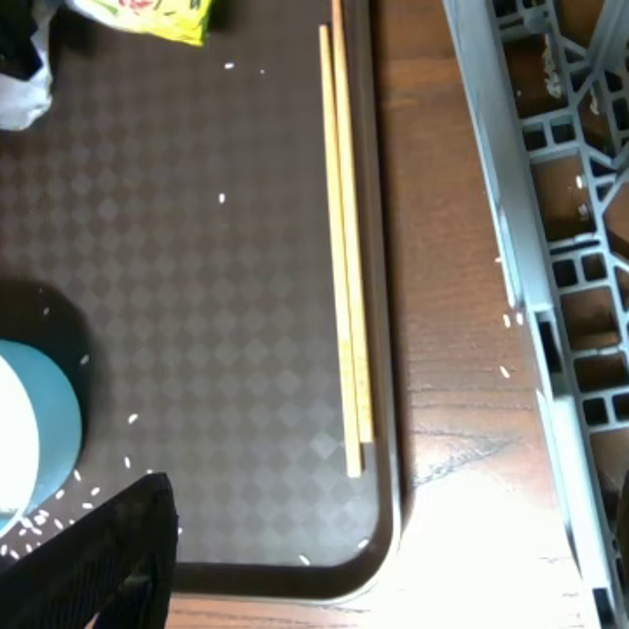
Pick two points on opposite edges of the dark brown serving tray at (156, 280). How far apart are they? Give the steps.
True size: about 31.4 cm
Edge pixels: (159, 41), (196, 590)
Size in the image = sqrt((196 - 159)^2 + (590 - 41)^2) = 550 px
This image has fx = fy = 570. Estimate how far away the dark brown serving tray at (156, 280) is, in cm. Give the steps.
Depth = focal length * true size / size in the image = 570 * 31.4 / 550 = 32.5 cm
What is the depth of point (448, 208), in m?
0.296
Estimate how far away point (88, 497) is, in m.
0.337
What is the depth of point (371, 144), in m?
0.295
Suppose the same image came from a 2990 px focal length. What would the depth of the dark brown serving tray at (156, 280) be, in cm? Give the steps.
Depth = focal length * true size / size in the image = 2990 * 31.4 / 550 = 170.7 cm
